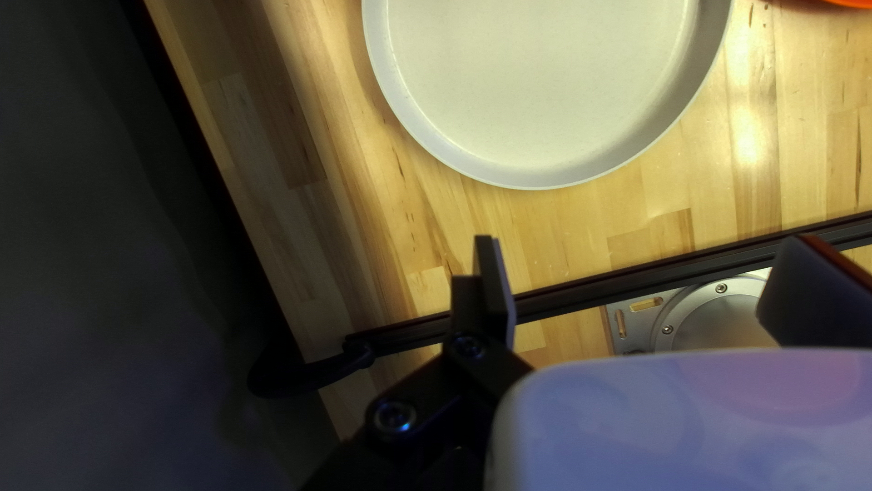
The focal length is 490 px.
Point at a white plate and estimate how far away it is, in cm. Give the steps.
Location: (537, 87)
Edges: (384, 94), (695, 94)
Size in the image = 695 − 384 = 311 px
Physical size ≈ 22.5 cm
Distance from the camera = focal length × physical size ÷ size in the image = 490 × 22.5 ÷ 311 = 35.5 cm
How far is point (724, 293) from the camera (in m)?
0.399
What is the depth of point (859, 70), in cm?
35.4
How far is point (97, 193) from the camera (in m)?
0.390
